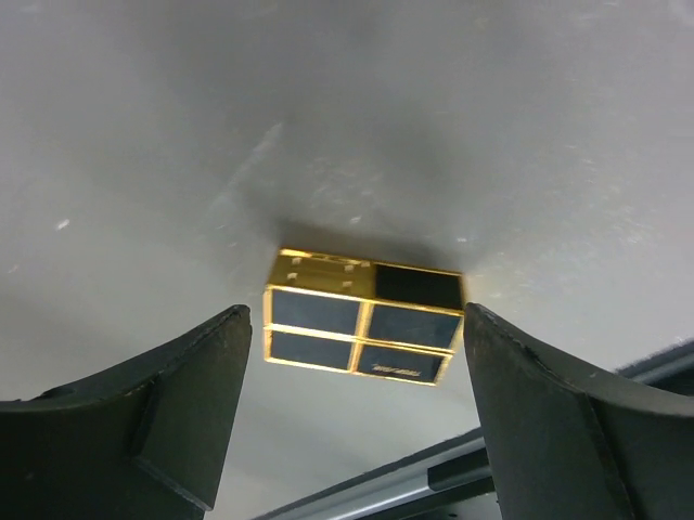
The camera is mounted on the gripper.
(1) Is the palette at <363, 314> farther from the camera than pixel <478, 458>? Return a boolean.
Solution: false
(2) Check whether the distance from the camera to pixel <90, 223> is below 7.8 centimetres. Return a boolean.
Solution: false
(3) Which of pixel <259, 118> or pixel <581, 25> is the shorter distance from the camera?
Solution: pixel <581, 25>
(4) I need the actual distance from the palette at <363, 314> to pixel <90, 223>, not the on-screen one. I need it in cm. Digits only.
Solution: 11.6
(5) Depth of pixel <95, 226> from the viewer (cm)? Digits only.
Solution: 17.0
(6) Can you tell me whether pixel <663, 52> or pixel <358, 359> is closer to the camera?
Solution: pixel <663, 52>
